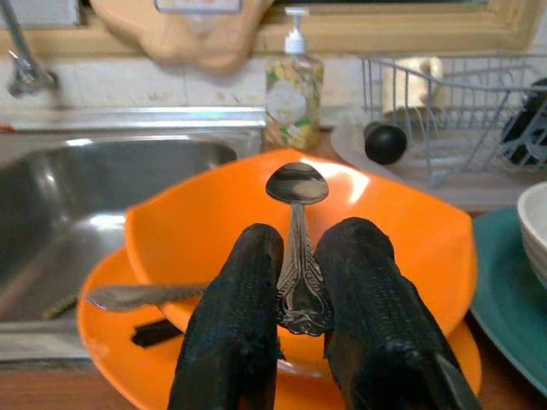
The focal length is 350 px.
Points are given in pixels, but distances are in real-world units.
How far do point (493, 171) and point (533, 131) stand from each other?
0.193 feet

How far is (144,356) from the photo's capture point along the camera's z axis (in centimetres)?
18.5

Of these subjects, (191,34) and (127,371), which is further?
(191,34)

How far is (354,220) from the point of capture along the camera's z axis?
93 mm

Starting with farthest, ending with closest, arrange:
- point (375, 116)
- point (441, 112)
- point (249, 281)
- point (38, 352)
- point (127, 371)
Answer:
point (375, 116) → point (441, 112) → point (38, 352) → point (127, 371) → point (249, 281)

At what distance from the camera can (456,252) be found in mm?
189

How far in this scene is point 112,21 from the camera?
55.2 centimetres

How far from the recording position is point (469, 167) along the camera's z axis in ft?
1.27

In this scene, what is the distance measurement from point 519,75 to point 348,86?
285mm

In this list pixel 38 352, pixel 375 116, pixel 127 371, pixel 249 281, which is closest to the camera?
pixel 249 281

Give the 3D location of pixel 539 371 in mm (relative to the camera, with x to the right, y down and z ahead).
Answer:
(132, 84, 169)

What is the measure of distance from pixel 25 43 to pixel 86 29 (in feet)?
0.31

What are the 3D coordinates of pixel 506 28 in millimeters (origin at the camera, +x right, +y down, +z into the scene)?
(388, -288, 567)

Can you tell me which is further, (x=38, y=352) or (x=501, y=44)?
(x=501, y=44)

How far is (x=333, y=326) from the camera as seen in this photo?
0.270 feet

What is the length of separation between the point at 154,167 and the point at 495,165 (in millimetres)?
487

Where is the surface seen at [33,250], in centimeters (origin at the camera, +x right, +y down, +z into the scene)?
(-36.4, 7.4, 52.2)

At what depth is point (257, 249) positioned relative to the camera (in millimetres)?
83

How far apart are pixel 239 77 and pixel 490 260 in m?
0.49

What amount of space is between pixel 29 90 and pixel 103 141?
0.15 meters

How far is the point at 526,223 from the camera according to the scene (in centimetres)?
19.3

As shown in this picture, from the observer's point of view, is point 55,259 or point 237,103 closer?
point 55,259

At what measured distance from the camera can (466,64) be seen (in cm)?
57.1
